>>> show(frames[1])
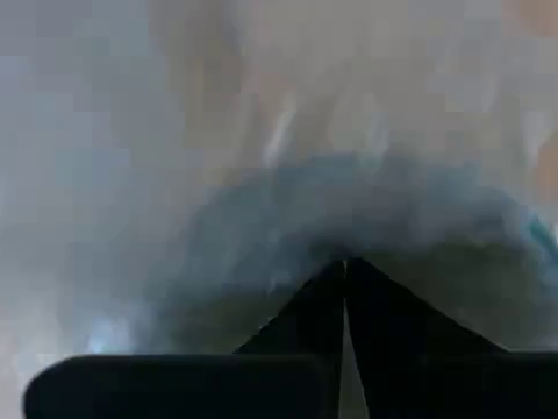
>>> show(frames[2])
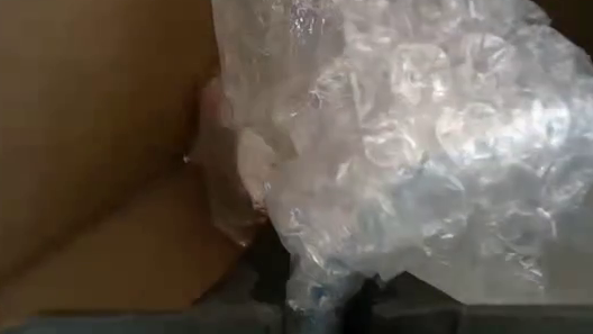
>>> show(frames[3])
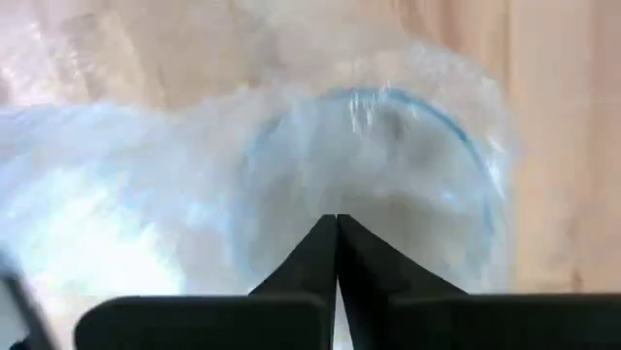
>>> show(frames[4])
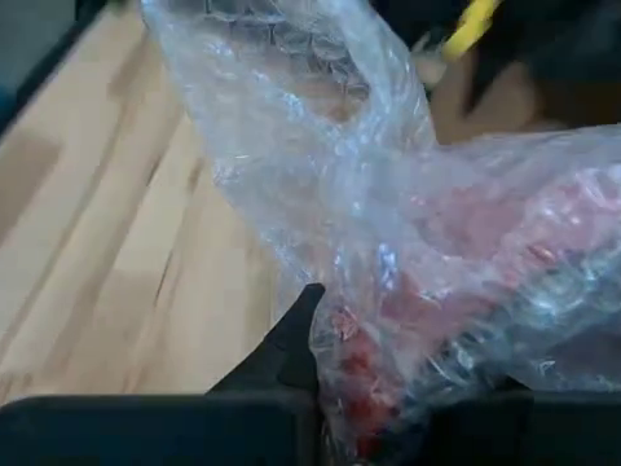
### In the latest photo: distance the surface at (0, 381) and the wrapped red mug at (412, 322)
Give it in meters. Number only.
0.343

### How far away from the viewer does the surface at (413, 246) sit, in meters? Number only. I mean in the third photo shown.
0.209

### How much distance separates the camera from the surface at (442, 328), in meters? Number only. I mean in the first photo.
0.062

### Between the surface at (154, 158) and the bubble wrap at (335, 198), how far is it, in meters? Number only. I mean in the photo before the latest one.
0.120

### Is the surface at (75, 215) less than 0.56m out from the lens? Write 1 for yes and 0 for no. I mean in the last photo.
1

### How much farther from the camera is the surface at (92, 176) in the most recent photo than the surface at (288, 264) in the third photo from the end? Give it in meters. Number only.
0.344

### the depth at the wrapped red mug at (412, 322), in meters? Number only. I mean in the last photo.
0.070

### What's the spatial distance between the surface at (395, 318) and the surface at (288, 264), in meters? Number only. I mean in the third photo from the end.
0.025

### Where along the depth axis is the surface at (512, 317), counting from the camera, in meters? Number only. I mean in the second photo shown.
0.036

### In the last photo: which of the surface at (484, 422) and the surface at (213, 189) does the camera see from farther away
surface at (213, 189)

